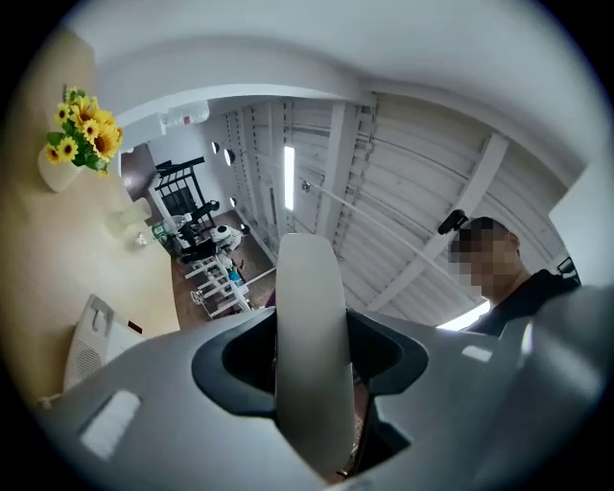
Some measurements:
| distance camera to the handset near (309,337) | 0.08 metres |
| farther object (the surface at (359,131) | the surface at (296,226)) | the surface at (296,226) |
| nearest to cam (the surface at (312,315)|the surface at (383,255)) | the surface at (312,315) |
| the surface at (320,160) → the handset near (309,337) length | 2.79 metres |
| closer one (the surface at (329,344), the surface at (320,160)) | the surface at (329,344) |
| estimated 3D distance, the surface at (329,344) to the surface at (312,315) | 0.02 metres |
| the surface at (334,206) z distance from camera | 2.38 metres |
